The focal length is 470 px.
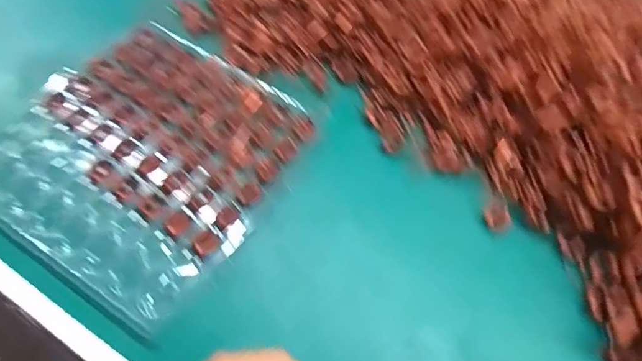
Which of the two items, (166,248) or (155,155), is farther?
(155,155)

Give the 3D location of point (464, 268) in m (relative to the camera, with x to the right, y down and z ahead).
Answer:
(0.144, 0.089, 0.478)

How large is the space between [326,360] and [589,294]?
259 millimetres

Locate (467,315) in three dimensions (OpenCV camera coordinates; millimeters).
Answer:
(140, 130, 460)

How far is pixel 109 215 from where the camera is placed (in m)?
0.442

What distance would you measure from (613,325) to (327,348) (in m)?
0.257

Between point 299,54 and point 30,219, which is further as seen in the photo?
point 299,54

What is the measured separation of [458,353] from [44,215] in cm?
41.5

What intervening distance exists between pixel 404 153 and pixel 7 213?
1.324ft

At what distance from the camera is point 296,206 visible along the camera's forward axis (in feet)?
1.544

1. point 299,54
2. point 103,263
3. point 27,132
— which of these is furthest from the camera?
point 299,54

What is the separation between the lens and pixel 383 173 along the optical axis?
0.505 metres

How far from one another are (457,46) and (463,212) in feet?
0.617

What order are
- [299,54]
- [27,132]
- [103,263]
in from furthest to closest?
[299,54] > [27,132] > [103,263]

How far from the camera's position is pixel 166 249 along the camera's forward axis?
431 mm

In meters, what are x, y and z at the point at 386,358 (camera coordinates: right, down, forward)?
(0.062, 0.170, 0.454)

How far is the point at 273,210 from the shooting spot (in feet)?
1.522

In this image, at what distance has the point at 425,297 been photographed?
1.529 feet

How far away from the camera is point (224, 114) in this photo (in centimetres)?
51.2

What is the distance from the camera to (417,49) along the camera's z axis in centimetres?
53.3

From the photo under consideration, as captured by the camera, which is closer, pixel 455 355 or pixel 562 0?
pixel 455 355

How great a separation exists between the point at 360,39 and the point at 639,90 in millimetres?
277

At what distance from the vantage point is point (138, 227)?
1.462ft
